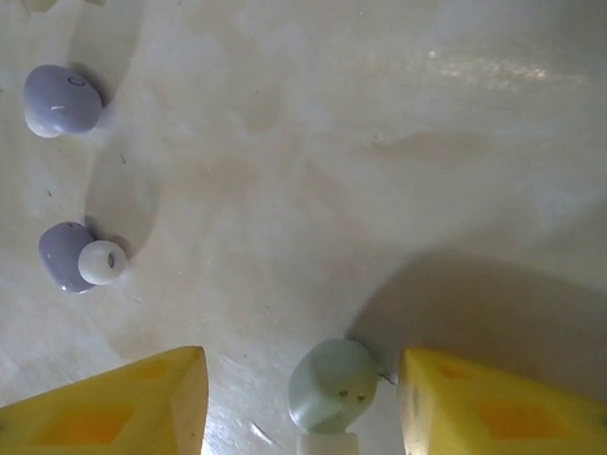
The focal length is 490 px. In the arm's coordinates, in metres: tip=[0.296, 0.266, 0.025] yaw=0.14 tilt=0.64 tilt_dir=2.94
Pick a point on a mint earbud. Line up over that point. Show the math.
Mint earbud: at (331, 383)
Where the gripper would land: (314, 361)
Offset right in the image ≈ 0.005 m
Offset up in the image ≈ -0.003 m
Image right, in the arm's axes = (cos(yaw), sin(yaw)) = (cos(0.14), sin(0.14)) = (0.990, 0.140)
Image up, in the arm's axes = (-sin(yaw), cos(yaw)) = (-0.140, 0.990)
Move = offset right * image right + offset up * image up = 0.005 * (0.990, 0.140) + (-0.003) * (-0.140, 0.990) = (0.005, -0.002) m
Goal = tip + move = (0.296, 0.266) + (0.005, -0.002) = (0.301, 0.264) m
Length of the move = sqrt(0.005^2 + (-0.002)^2) = 0.005 m
Lined up before moving (within 0.02 m)? 0.005 < 0.02, so yes
